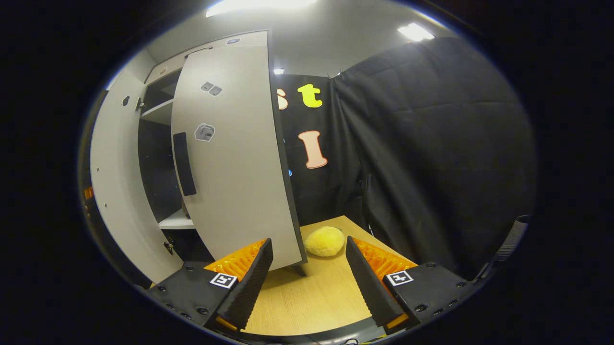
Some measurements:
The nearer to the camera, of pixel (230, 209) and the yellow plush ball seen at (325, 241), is pixel (230, 209).
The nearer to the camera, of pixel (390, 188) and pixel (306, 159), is pixel (390, 188).
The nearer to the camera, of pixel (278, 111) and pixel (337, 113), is pixel (278, 111).
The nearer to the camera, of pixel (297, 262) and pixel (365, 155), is pixel (297, 262).
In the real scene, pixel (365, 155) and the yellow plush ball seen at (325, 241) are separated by 0.721 metres, point to point.
